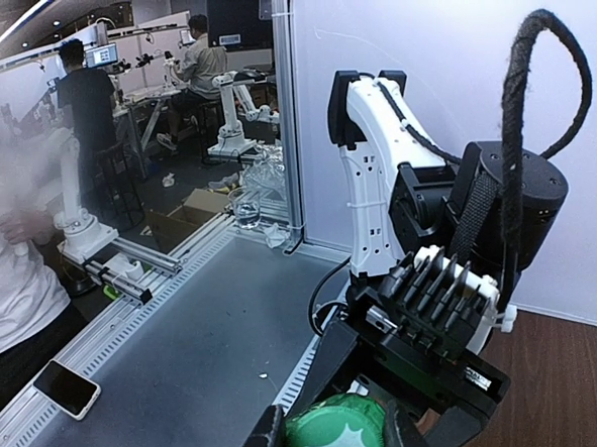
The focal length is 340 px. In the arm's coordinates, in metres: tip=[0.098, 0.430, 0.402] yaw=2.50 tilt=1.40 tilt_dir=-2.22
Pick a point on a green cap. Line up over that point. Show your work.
Green cap: pixel (335, 443)
Spot straight below the gripper: (333, 423)
Error right in the picture ≈ 0.000 m
Error up in the picture ≈ -0.009 m
Picture right, in the arm's axes = (cos(yaw), sin(yaw)) = (cos(2.50), sin(2.50)) = (-0.801, 0.598)
Picture up, in the arm's axes = (-sin(yaw), cos(yaw)) = (-0.598, -0.801)
Move = error right · picture right + error up · picture up = 0.000 · (-0.801, 0.598) + (-0.009) · (-0.598, -0.801) = (0.005, 0.007) m
Goal = tip + move = (0.098, 0.430) + (0.005, 0.007) = (0.103, 0.437) m
Distance to move = √(0.005² + 0.007²) = 0.009 m
Lined up already (within 0.02 m)? 0.009 < 0.02, so yes
